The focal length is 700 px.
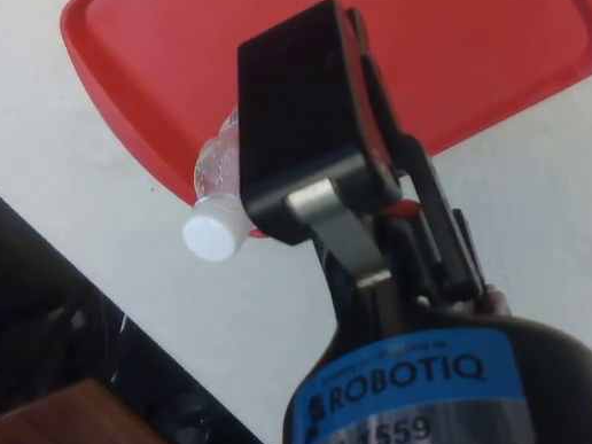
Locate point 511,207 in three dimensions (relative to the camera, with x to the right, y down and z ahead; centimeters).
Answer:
(17.7, -1.2, 57.4)

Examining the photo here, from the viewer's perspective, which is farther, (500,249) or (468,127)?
(500,249)

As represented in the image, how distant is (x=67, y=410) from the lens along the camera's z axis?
39.77 inches

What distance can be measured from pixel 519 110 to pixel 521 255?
0.491 ft

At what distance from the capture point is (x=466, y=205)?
23.03 inches

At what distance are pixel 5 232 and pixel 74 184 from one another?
1417mm

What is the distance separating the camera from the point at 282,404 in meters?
0.819

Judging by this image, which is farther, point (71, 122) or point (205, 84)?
point (71, 122)

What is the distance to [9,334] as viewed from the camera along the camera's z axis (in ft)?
6.538

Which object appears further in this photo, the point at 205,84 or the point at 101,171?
the point at 101,171

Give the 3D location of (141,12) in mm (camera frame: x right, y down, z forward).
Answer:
(-121, -165, 555)

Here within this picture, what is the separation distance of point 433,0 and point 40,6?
318 mm

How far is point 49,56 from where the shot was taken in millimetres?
607

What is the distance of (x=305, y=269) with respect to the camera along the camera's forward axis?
677 millimetres

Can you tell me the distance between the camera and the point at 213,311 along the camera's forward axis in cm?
75.2

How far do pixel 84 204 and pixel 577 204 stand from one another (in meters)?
0.460

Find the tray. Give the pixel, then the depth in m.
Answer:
(454, 30), 0.496 m

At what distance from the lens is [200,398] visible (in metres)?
2.112
